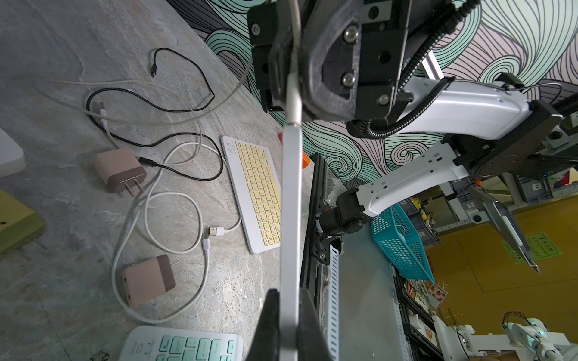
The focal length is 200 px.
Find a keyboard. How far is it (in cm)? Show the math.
Location: (251, 169)
Edge pixels: (244, 142), (272, 249)
Size in pixels = √((272 − 244)² + (249 − 142)²) = 111 px
True size ≈ 23.9 cm
Distance = focal length × true size / size in pixels = 200 × 23.9 / 111 = 43.1 cm
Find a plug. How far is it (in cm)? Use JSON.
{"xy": [121, 171], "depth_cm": 25.8}
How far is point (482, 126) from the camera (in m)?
0.29
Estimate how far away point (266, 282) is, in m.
0.37
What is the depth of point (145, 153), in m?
0.32
